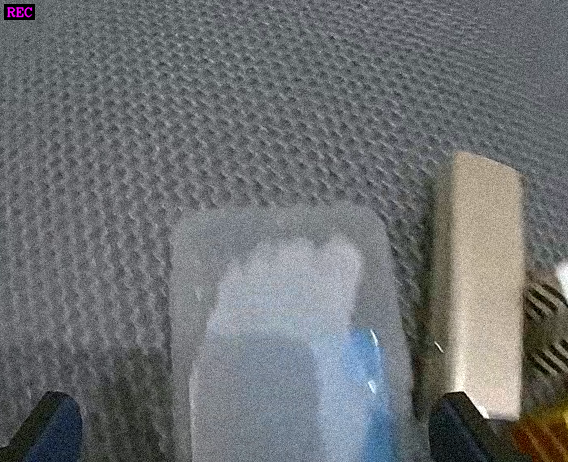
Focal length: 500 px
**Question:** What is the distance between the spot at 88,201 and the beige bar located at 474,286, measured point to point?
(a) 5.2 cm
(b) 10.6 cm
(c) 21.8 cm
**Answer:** b

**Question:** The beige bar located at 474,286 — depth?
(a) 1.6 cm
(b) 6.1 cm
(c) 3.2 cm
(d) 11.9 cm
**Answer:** d

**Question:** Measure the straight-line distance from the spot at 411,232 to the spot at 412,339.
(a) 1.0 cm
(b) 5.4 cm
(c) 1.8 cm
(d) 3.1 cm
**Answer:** d

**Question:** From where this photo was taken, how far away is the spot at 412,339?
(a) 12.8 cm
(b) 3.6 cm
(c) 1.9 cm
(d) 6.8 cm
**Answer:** a

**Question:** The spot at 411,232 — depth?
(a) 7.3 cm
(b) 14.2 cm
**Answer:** b

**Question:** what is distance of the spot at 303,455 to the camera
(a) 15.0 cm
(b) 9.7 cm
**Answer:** b

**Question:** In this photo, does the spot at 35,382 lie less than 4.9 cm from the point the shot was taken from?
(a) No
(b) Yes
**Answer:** a

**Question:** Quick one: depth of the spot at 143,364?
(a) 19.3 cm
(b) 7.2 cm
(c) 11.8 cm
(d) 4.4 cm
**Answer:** c

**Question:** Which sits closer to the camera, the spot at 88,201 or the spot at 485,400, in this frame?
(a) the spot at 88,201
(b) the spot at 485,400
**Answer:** b

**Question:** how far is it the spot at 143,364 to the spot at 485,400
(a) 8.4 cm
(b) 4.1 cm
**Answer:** a

